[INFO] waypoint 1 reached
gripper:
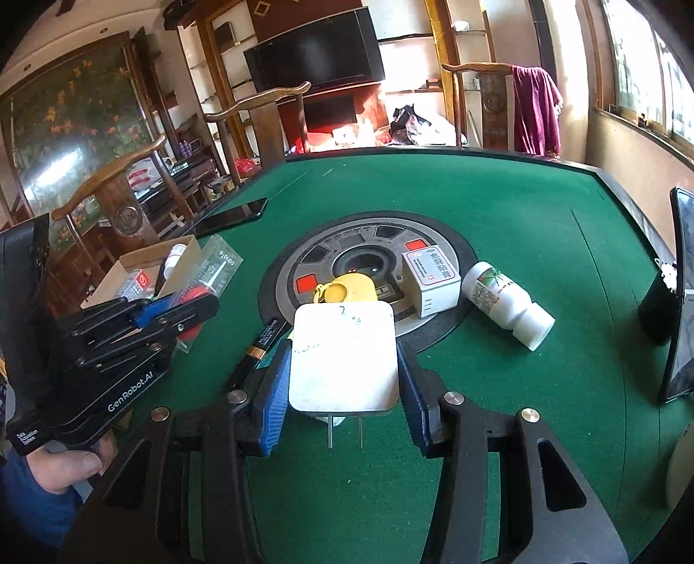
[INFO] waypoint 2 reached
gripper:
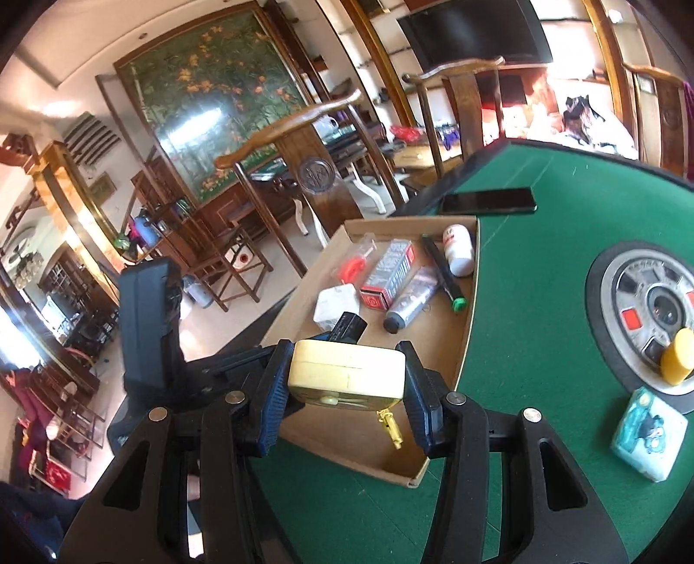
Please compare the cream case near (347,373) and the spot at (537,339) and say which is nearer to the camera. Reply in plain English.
I'd say the cream case near (347,373).
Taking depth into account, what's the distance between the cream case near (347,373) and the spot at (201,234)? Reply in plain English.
Estimated: 241.5 cm.
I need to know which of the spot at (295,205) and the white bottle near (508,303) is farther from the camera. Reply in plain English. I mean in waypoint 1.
The spot at (295,205) lies farther out.
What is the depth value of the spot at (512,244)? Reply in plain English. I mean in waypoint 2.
I'd estimate 29.2 cm.
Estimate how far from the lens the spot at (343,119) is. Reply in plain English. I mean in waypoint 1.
205.6 cm, roughly.
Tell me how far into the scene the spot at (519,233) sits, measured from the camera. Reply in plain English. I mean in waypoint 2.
Its depth is about 29.9 cm.
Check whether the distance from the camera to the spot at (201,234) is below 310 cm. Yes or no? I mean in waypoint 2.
yes
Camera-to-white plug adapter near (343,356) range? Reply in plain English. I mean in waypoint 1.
About 10.6 cm from the camera.
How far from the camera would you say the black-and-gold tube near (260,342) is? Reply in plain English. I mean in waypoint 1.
20.9 cm.
